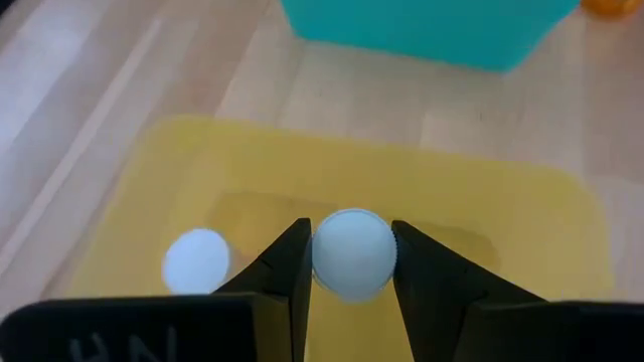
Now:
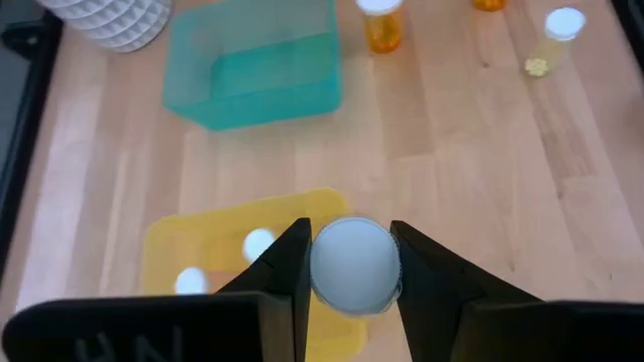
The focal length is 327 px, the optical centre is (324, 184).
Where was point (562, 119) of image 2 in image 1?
out of view
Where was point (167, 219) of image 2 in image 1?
[195, 125]
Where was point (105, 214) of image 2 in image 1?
[90, 102]
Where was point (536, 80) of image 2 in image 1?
out of view
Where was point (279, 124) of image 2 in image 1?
[407, 61]
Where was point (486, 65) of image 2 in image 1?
out of view
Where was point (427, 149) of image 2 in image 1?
out of view
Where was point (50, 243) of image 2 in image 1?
out of view
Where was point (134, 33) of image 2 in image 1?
out of view
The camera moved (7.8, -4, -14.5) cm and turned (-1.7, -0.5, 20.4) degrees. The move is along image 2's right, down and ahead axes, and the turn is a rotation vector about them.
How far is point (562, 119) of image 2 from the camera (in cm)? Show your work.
Same point in image 1: out of view, so can't triangulate
Depth by eye ≈ 30.1 cm
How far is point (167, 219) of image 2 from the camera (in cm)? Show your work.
Same point in image 1: (195, 125)
Lens distortion: small
With the camera's turn undone = (195, 125) rotated by (1.7, 0.5, -20.4) degrees = (184, 164)
Parallax in y = 164 - 219 = -55 px
Pixels from centre = 164 - 184 = -20 px
Depth = (focal length * move down - pixels from centre * move ahead) / parallax = (327 * (-4) - (-20) * (-14.5)) / (-55) = (-1308 - 290) / (-55) = -1598 / (-55) = 29.1 cm
